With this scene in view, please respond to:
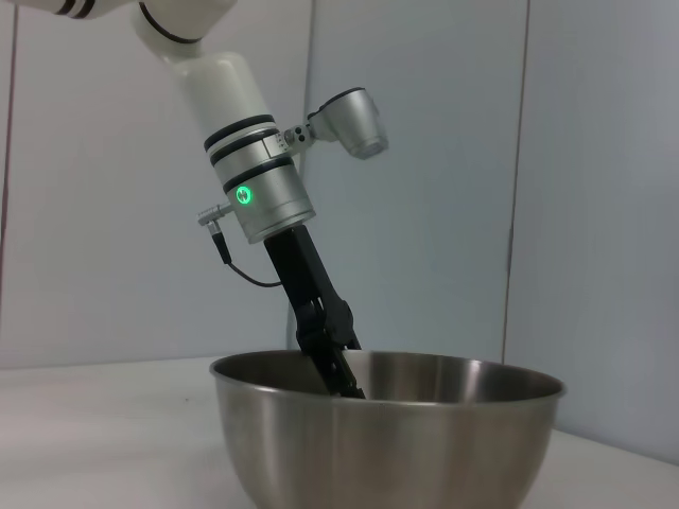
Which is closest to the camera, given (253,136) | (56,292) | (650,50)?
(253,136)

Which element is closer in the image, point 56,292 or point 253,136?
point 253,136

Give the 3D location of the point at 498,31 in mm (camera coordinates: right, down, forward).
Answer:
(171, -254, 730)

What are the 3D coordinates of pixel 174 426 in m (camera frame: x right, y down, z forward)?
(-0.155, 0.154, 0.583)

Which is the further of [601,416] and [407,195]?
[407,195]

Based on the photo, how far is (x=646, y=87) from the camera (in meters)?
0.604

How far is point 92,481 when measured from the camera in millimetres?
439

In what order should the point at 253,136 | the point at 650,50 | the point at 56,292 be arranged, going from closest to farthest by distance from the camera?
the point at 253,136 → the point at 650,50 → the point at 56,292

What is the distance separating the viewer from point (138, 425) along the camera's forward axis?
0.578m

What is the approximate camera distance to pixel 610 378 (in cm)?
63.6

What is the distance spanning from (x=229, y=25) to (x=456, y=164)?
1.248 feet

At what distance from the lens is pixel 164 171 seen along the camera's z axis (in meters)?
0.864

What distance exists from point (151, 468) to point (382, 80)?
59.2 cm

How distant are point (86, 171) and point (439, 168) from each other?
0.439 meters

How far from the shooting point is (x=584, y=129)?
25.82 inches

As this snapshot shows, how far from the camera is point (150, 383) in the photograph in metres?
0.746

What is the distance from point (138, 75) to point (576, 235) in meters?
0.569

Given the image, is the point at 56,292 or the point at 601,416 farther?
the point at 56,292

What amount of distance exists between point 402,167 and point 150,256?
1.176ft

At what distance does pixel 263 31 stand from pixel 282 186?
55.8cm

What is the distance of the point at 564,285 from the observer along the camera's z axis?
0.675 m

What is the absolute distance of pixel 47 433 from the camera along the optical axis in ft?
1.760

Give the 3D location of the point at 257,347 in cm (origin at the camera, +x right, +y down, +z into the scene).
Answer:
(-13.7, 14.0, 98.5)
